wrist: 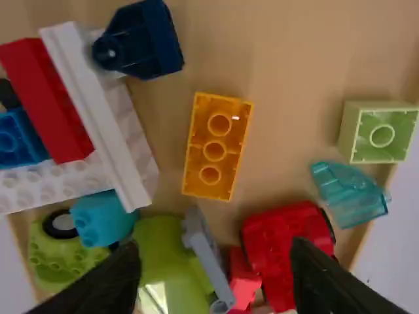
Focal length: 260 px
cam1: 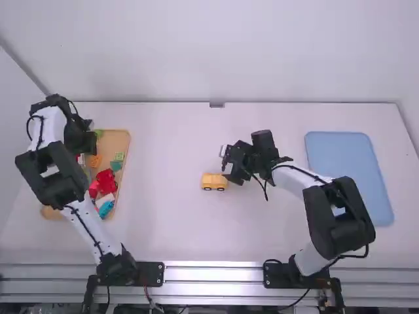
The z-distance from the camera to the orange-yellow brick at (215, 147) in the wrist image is 6.0 inches.
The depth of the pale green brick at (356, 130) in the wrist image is 5.5 inches.
